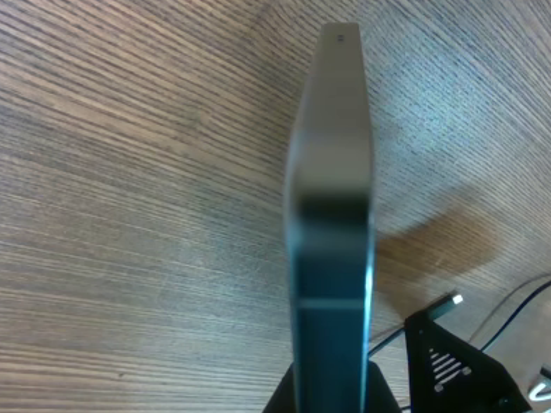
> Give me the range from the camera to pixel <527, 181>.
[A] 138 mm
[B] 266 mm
B
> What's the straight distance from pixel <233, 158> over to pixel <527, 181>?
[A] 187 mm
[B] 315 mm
A
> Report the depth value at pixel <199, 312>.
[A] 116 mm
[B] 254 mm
B
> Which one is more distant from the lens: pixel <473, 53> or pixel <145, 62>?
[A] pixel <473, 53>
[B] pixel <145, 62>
A
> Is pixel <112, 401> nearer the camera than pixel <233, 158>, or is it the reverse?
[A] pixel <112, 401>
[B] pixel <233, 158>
B
